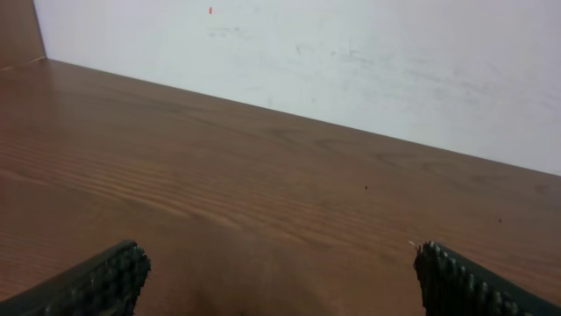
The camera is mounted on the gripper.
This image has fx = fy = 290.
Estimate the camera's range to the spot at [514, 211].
0.464 meters.

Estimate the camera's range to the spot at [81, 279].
0.067 meters.

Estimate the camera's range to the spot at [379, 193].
0.430 meters.

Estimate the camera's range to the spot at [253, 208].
0.348 meters.

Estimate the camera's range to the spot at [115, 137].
0.414 meters.

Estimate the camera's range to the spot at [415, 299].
0.284 meters.

